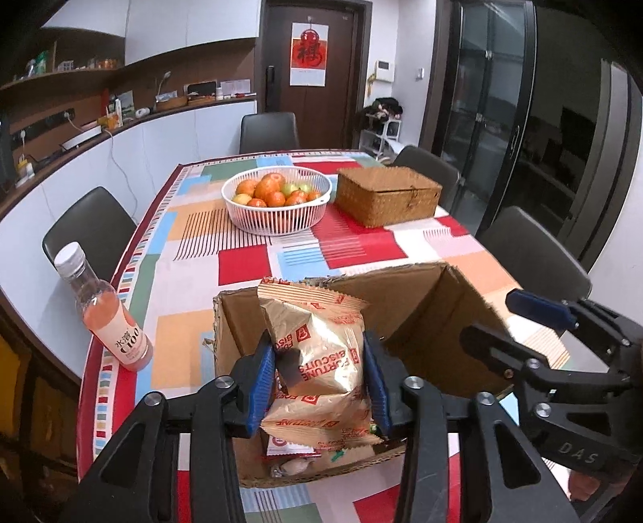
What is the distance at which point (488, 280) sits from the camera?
1.478 feet

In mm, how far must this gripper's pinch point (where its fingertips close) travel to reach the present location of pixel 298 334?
31

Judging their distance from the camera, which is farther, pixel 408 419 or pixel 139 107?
pixel 139 107

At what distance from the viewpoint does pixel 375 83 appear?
1772 mm

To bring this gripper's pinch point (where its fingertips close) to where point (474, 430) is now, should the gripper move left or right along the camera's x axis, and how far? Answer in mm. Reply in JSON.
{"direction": "right", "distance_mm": 50}

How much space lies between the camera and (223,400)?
0.232 feet

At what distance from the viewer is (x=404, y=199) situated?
1.787 ft

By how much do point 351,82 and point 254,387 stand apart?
260.1cm

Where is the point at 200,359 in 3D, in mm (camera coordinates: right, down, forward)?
(-164, 118, 300)

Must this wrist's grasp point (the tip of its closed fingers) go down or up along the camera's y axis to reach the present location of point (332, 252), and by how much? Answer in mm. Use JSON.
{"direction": "up", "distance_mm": 76}

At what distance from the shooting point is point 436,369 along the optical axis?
0.899ft

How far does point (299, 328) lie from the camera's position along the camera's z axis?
10.4 cm

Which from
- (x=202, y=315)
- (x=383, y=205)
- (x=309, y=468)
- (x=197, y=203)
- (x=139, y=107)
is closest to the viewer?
(x=309, y=468)

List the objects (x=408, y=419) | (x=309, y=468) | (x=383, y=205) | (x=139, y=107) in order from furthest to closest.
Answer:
(x=139, y=107)
(x=383, y=205)
(x=309, y=468)
(x=408, y=419)

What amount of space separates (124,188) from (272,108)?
1.493 m

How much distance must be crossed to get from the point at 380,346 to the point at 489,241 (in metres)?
0.710

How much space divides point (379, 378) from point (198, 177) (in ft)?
3.074

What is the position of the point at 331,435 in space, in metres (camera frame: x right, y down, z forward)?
(0.006, 0.074, 0.097)

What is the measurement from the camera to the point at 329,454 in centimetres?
21.9

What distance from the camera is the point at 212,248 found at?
47.7 cm

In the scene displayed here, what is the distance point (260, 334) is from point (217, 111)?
1845 millimetres

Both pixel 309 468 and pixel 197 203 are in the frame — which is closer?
pixel 309 468

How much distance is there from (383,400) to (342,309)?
55 mm

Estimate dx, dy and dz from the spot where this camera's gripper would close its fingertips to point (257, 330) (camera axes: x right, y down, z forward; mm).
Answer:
(-59, 20, 99)

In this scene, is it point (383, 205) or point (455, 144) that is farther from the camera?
point (455, 144)

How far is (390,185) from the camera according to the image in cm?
53.2

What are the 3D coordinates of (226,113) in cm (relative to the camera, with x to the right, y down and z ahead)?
(-67.4, -117.5, 144.8)
